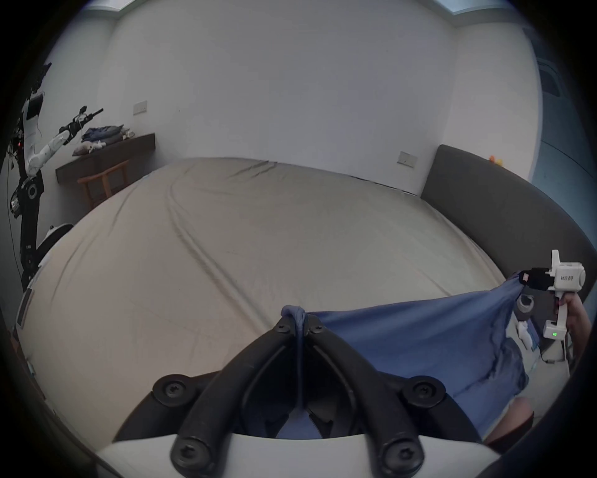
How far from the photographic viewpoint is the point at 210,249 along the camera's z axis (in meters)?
0.386

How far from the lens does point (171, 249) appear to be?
1.181 feet

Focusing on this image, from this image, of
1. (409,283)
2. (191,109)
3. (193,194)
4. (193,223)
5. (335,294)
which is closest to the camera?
(335,294)

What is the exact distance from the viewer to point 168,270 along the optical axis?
0.310 m

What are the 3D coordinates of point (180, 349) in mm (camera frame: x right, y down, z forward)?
(-182, 168, 197)

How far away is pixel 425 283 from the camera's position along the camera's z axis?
40.1cm

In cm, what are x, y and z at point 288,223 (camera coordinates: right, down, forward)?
(-3.2, -5.0, 53.5)

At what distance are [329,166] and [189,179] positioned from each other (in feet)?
2.942

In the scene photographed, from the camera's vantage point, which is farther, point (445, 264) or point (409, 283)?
point (445, 264)

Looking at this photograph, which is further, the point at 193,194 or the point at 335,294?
the point at 193,194

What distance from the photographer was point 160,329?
210 millimetres

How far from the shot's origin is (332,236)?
51.8 cm

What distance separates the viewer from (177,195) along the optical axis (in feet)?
1.901

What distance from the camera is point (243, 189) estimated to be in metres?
0.693

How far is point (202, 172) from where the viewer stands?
815mm

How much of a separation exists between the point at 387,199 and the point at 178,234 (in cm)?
100.5

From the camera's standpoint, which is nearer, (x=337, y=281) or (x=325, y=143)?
(x=337, y=281)

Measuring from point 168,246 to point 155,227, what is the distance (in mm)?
120

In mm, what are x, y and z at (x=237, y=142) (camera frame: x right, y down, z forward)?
(-422, -664, 1049)

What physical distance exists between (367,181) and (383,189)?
0.149m

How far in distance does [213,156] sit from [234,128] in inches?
10.27

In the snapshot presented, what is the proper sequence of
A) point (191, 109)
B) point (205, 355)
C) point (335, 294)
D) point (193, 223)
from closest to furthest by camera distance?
point (205, 355) → point (335, 294) → point (193, 223) → point (191, 109)

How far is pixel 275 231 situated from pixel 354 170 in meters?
0.973
